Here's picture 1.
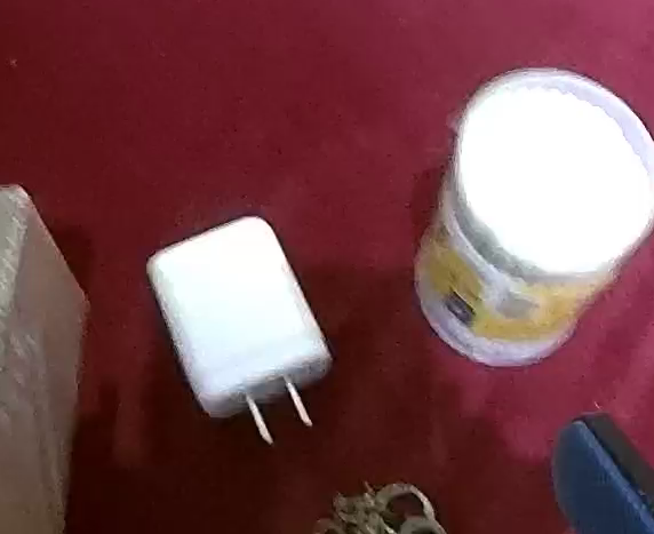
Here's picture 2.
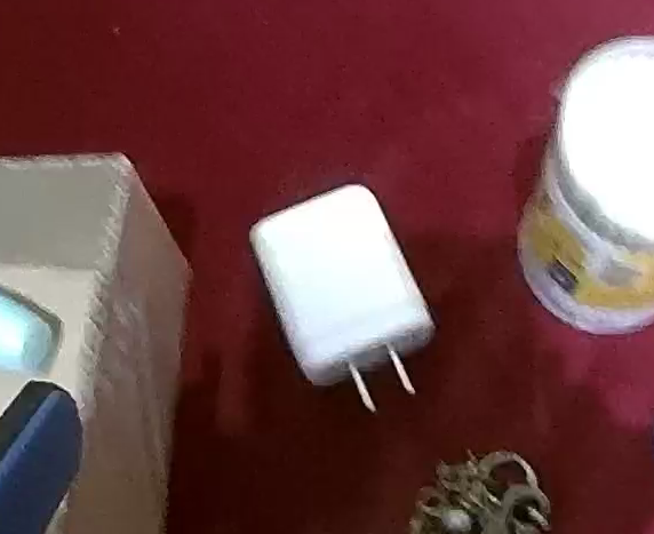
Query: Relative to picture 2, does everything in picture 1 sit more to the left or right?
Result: Left.
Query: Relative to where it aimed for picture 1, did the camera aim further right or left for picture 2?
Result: Left.
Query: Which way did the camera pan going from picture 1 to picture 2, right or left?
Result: Left.
